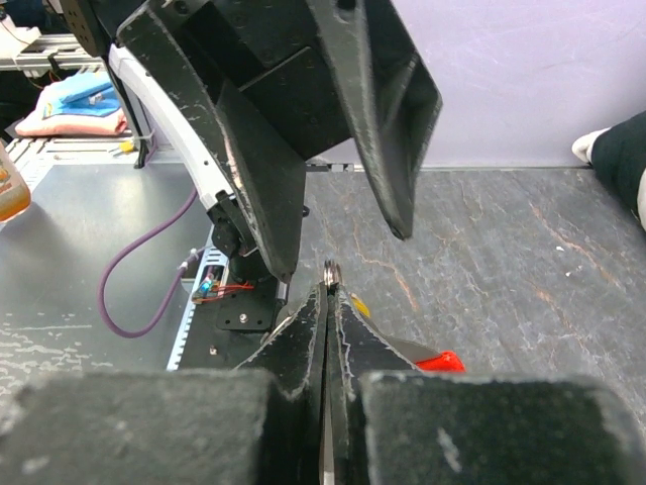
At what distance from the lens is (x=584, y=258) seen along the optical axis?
59.4 centimetres

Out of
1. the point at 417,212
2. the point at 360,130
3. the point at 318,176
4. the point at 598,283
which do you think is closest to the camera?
the point at 360,130

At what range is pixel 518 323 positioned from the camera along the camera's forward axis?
0.530m

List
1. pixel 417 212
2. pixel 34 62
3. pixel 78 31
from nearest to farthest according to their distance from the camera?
pixel 78 31, pixel 417 212, pixel 34 62

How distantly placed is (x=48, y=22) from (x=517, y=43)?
123.2 cm

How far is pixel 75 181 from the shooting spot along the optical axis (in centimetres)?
77.1

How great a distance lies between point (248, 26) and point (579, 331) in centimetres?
51.8

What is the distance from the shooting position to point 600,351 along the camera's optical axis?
498 millimetres

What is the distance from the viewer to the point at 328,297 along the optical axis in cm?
12.9

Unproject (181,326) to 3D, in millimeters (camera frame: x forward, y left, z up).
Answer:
(550, 178, -106)

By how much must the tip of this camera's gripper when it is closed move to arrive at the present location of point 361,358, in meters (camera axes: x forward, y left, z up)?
(-0.066, -0.006, -0.005)

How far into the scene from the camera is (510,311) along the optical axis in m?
0.543

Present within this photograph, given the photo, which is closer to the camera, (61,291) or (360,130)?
(360,130)

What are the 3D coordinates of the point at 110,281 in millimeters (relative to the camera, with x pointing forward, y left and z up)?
(608, 293, -54)

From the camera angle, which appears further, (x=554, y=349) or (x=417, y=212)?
(x=417, y=212)

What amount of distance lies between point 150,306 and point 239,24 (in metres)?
0.472

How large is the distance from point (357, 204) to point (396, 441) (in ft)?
2.216

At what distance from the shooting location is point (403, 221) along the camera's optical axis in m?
0.149

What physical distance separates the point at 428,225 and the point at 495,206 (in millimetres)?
117

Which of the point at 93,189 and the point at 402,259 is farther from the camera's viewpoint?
the point at 93,189

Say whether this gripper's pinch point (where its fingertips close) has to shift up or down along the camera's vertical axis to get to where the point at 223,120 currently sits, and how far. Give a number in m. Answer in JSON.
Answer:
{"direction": "up", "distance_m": 0.066}

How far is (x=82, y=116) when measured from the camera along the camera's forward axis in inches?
34.29

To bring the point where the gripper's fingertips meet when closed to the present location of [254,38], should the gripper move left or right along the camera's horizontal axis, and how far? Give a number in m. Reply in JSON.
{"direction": "left", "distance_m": 0.030}

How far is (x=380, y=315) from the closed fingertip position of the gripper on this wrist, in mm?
414

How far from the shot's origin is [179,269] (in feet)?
2.003

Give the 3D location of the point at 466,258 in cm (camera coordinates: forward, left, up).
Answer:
(60.6, -20.2, -2.2)

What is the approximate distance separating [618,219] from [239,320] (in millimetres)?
571
